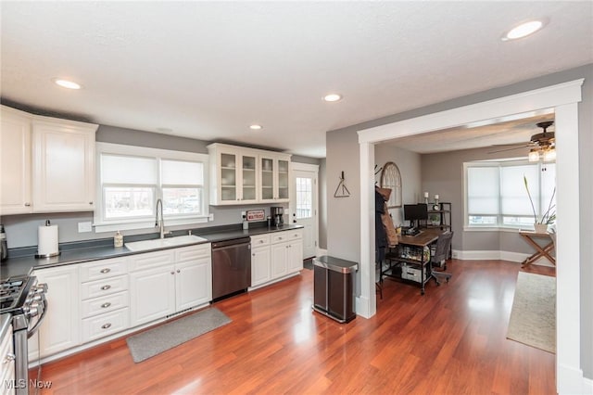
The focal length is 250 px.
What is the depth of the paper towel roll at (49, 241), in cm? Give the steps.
Endpoints: (48, 225), (48, 257)
True size: about 32.7 cm
Size in the image = 257 - 225 = 32 px
Depth = focal length * true size / size in the image = 250 * 32.7 / 32 = 255.5 cm
